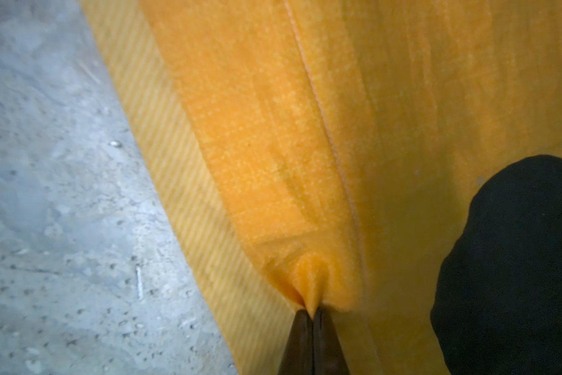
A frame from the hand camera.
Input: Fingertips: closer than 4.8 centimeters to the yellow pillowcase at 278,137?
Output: No.
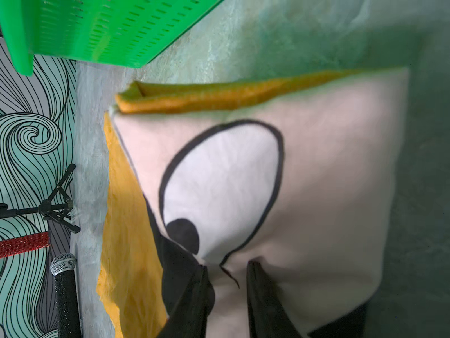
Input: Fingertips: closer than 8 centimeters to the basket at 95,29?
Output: No.
